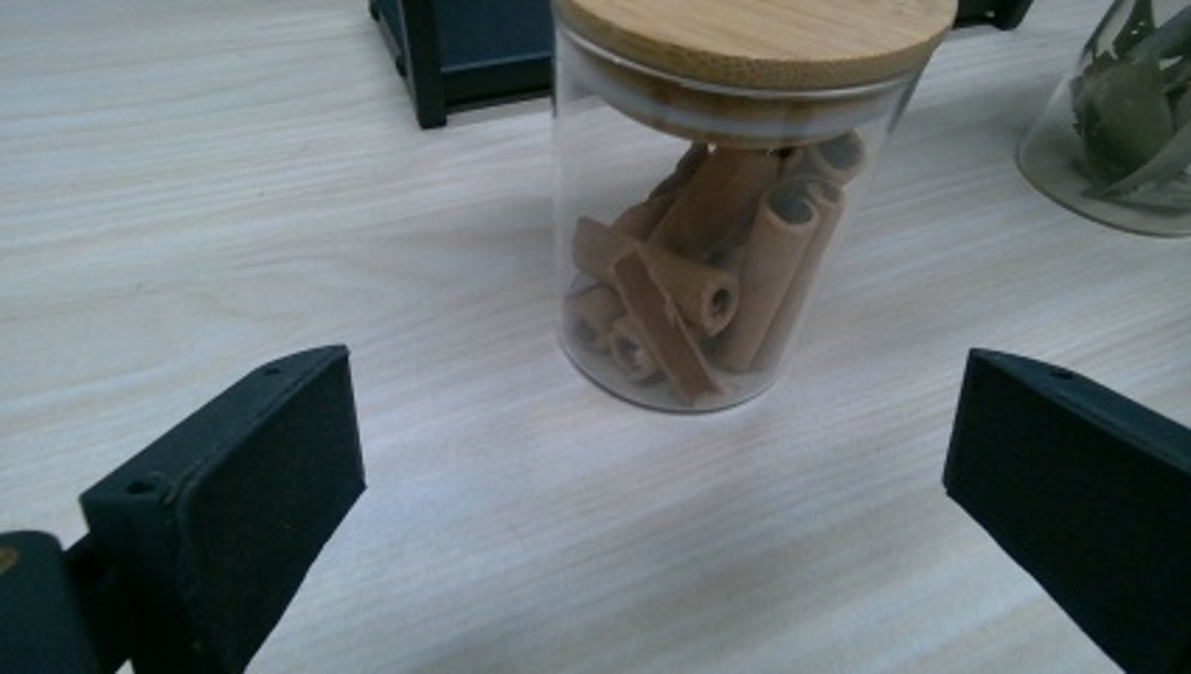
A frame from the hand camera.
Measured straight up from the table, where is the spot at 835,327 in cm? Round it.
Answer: 0 centimeters
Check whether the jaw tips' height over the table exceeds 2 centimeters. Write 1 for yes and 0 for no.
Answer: 1
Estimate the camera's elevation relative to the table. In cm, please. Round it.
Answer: 13 centimeters
